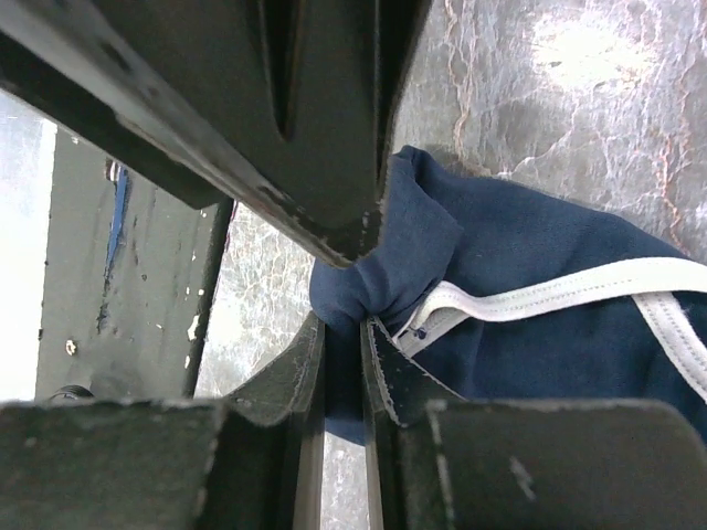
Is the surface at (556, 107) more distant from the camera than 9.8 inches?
nope
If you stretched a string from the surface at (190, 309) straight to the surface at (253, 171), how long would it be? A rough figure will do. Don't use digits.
six inches
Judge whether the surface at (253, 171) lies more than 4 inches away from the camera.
nope
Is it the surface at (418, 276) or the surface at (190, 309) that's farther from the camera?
the surface at (190, 309)
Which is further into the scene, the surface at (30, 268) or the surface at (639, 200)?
the surface at (30, 268)
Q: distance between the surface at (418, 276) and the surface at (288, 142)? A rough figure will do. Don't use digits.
three inches
